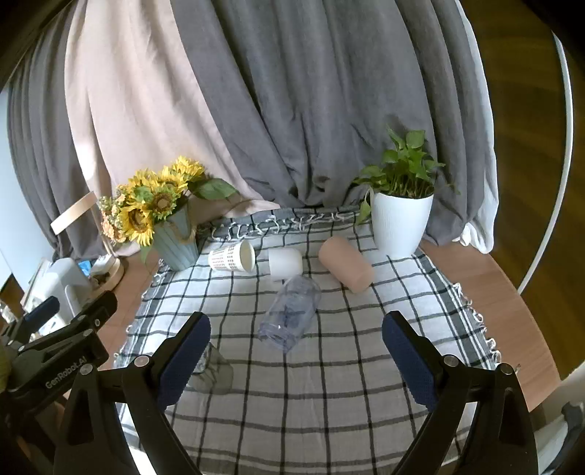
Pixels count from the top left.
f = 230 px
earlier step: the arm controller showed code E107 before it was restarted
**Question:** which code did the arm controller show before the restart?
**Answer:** it showed code E107.

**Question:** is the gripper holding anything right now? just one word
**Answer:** nothing

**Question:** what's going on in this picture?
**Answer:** a black two-fingered gripper is open over a table with a checked cloth, a few small objects, some flowers and a potted plant, with curtains behind.

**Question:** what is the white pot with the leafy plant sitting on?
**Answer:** it's sitting on the checked cloth at the back right of the table.

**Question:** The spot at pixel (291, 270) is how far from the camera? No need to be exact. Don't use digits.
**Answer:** forty-four centimetres

